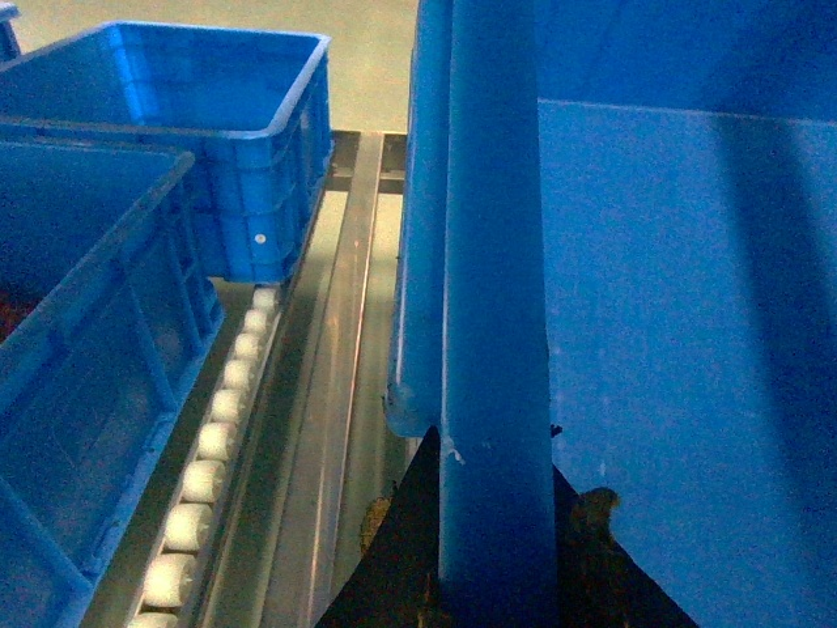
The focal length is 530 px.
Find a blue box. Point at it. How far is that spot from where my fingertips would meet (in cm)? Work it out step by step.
Where the fingertips would meet: at (476, 445), depth: about 10.0 cm
Blue box: at (100, 366), depth: about 32.2 cm
Forward = object depth - fingertip depth = 32.2 - 10.0 = 22.2 cm
Right of the fingertips: about -21.1 cm
Down from the fingertips: about 0.2 cm
Straight-line distance = sqrt(forward^2 + right^2 + down^2) = sqrt(22.2^2 + (-21.1)^2 + 0.2^2) = 30.6 cm
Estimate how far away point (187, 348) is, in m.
0.48
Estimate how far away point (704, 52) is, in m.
0.28
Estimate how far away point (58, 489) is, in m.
0.29
